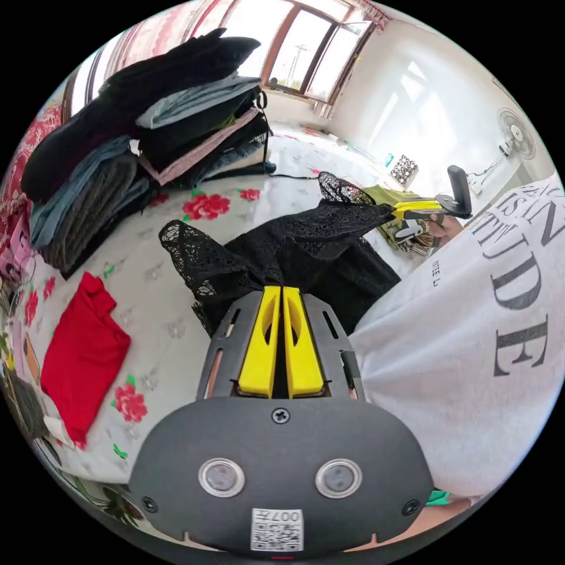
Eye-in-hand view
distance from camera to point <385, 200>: 0.61 m
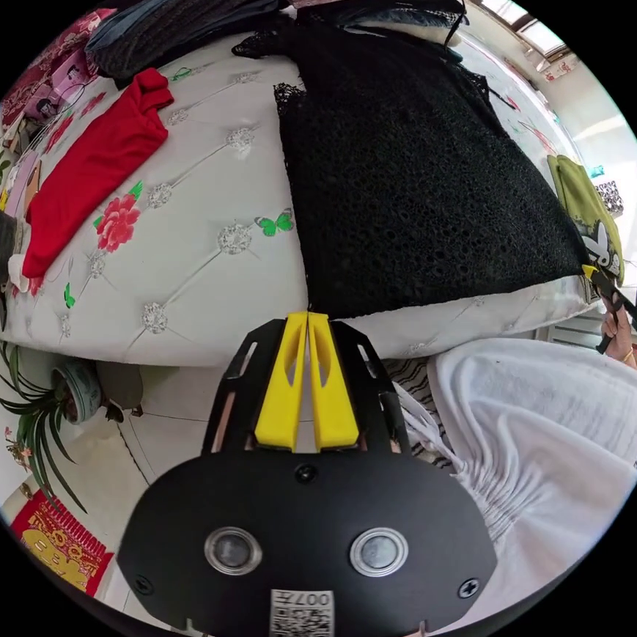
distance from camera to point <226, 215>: 0.19 m
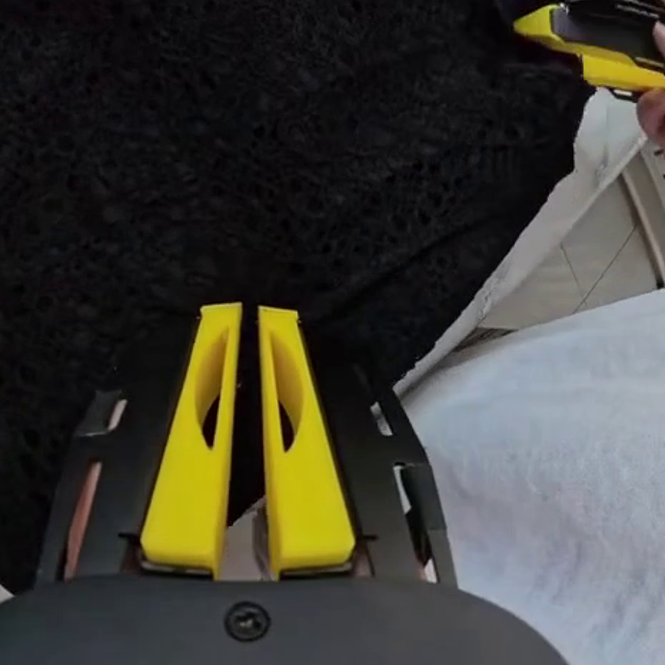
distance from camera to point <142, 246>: 0.15 m
